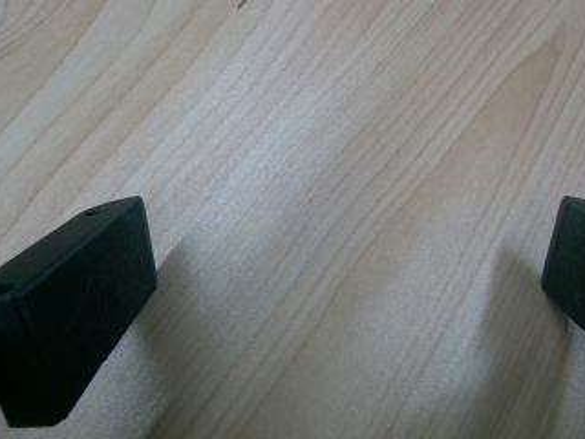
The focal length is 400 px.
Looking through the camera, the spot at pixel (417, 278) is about 9.5 cm away.
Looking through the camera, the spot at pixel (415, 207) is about 10.1 cm away.
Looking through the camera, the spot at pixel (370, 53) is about 12.1 cm away.
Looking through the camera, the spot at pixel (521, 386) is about 8.4 cm away.
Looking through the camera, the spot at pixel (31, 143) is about 11.6 cm away.
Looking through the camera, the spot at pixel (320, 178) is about 10.6 cm away.
